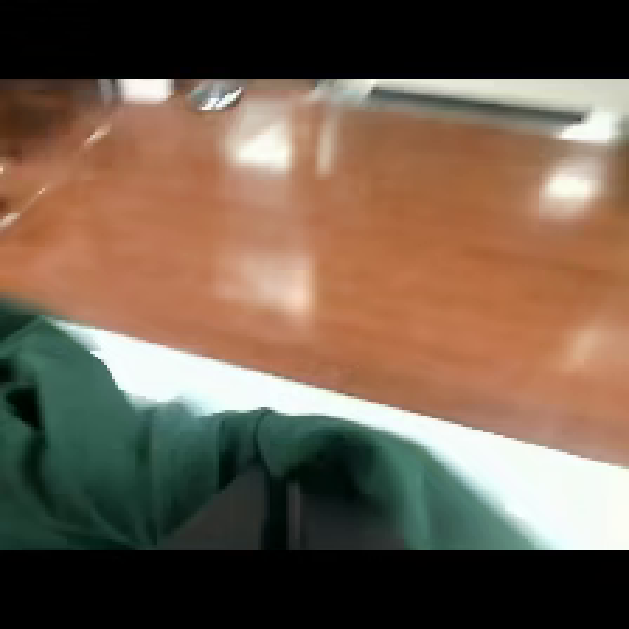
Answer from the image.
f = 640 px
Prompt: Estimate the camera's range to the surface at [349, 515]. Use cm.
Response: The surface at [349, 515] sits about 14.7 centimeters away.

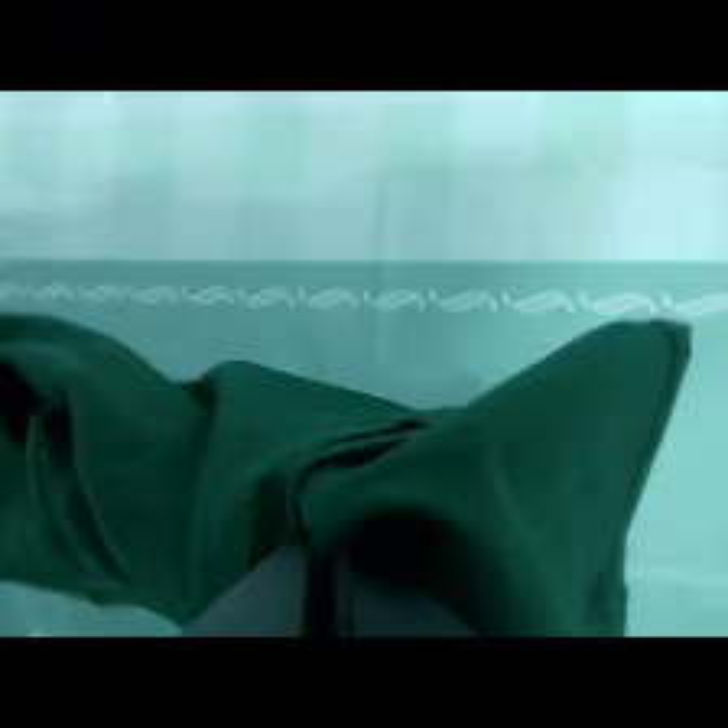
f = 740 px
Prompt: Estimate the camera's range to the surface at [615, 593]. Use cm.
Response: The surface at [615, 593] sits about 32.6 centimeters away.

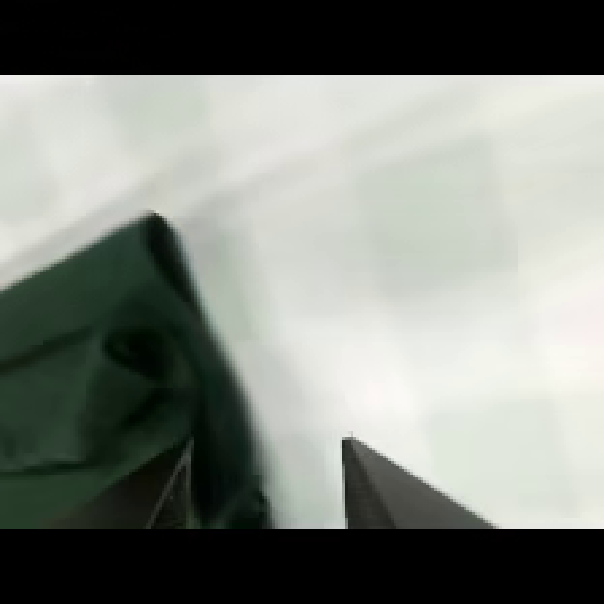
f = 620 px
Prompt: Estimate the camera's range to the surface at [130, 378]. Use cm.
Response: The surface at [130, 378] sits about 26.4 centimeters away.

